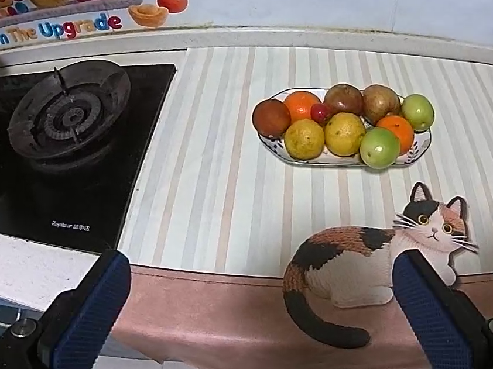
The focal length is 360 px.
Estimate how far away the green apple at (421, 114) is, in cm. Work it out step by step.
Physical span ~ 5.8 cm
Edges: (407, 96), (430, 127)
Apparent span = sqrt((430 - 407)**2 + (127 - 96)**2) = 39 px
Distance from the camera = focal length * physical span / apparent span = 360 * 5.8 / 39 = 53.5 cm
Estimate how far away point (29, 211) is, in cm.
48.4
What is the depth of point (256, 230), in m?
0.468
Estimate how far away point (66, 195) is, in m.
0.503
